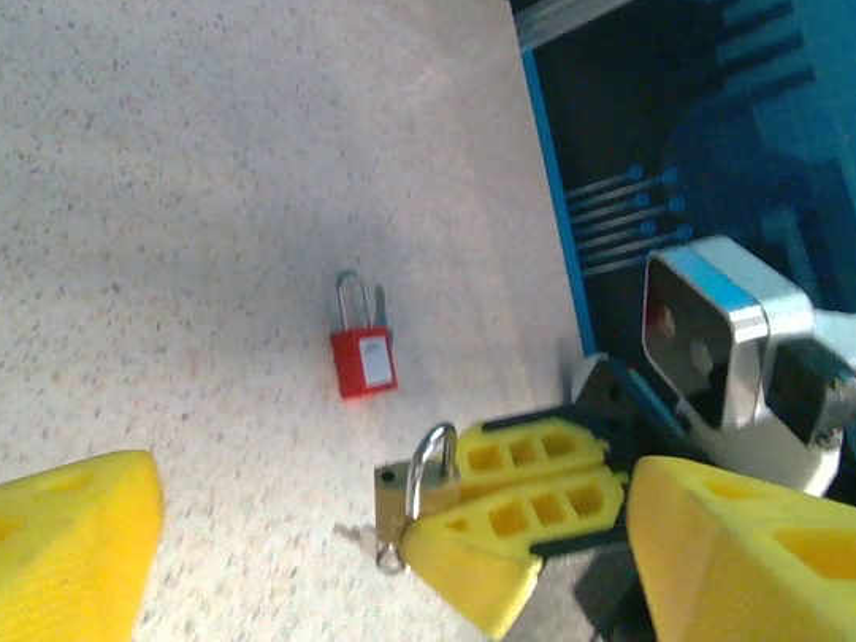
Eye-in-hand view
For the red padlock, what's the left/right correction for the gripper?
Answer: It comes to 2 cm left.
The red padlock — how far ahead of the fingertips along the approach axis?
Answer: Close to 27 cm.
